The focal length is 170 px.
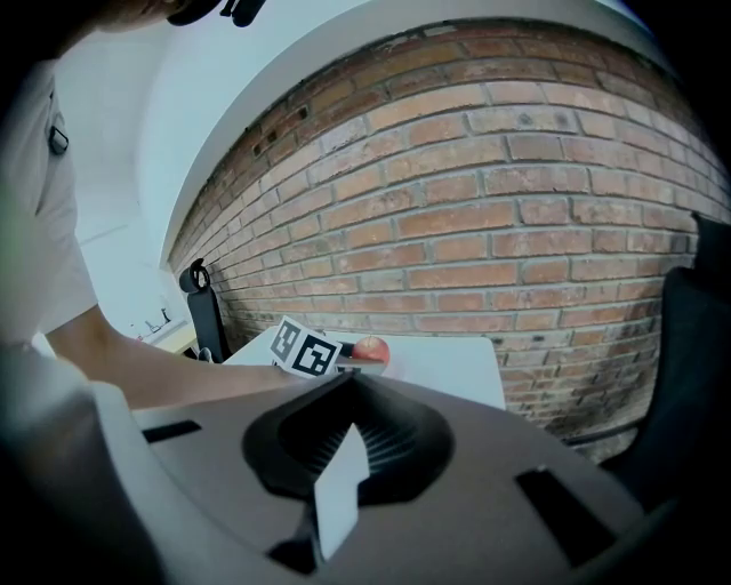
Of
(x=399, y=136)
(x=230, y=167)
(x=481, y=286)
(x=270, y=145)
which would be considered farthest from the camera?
(x=230, y=167)

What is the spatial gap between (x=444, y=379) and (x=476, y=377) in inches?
2.42

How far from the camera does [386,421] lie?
0.076 metres

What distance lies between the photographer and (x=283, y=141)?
0.342m

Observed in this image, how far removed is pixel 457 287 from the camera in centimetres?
34.3

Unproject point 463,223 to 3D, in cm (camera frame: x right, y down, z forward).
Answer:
(18.6, -12.8, 28.9)

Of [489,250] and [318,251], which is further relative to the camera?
[318,251]

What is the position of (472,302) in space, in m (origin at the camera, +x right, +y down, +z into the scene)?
(0.234, 0.025, 0.342)

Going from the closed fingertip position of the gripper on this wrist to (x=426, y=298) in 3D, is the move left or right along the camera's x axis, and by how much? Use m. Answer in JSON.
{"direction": "right", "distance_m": 0.148}

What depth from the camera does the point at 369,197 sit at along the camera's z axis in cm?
33.9

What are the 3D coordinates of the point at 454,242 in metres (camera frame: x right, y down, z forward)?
(0.175, -0.094, 0.311)

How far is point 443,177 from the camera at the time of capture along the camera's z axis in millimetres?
269

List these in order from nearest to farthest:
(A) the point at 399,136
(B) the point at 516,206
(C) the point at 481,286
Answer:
(B) the point at 516,206 → (A) the point at 399,136 → (C) the point at 481,286

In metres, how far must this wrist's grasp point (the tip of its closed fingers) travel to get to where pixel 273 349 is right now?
0.183

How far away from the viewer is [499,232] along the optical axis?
0.874 feet

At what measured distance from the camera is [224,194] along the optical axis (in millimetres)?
506

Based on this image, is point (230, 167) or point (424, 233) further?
point (230, 167)

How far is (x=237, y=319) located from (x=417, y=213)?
106.7cm

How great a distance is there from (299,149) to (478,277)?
507mm

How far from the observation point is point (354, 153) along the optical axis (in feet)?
1.009

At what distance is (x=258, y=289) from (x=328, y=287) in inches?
14.41

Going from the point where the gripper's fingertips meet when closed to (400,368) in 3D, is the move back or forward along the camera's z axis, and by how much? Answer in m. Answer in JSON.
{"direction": "forward", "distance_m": 0.251}

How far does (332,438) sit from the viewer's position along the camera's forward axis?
8.2 centimetres

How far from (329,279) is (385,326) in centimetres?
20.1

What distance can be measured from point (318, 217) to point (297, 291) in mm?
256

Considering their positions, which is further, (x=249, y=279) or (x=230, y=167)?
(x=249, y=279)

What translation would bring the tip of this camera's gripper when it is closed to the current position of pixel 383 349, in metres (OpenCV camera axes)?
(0.044, 0.065, 0.231)
